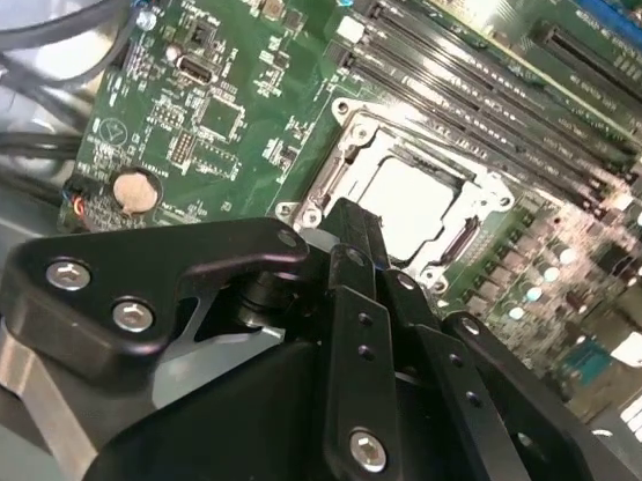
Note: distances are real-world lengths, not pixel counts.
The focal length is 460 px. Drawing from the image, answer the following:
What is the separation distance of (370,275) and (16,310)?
78 mm

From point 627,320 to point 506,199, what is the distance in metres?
0.098

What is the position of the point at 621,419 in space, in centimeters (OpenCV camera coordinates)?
(16.6, 9.9, 24.8)

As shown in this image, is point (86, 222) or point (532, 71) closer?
point (532, 71)

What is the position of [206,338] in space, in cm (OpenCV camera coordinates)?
(-2.5, 2.2, 10.0)

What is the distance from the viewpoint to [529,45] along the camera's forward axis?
0.649 feet

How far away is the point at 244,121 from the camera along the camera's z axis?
20.8 cm

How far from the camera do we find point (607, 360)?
0.265 metres

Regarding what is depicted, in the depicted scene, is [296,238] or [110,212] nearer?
[296,238]

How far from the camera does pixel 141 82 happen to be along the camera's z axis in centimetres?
19.8

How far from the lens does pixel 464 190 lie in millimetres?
219

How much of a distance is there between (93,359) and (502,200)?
0.212 meters

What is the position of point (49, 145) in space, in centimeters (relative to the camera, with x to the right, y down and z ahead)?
(-13.0, -4.6, 21.8)

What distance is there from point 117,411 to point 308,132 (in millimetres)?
166

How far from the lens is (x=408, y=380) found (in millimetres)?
92

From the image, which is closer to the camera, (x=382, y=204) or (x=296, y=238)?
(x=296, y=238)

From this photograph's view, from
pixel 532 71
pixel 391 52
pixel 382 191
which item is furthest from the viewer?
pixel 382 191

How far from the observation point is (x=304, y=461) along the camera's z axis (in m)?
0.064

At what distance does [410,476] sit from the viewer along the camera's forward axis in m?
0.069

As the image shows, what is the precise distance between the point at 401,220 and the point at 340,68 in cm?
7.6

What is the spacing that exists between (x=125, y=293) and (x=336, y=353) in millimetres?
36

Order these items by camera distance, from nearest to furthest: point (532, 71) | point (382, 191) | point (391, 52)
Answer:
1. point (532, 71)
2. point (391, 52)
3. point (382, 191)

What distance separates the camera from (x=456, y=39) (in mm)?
193
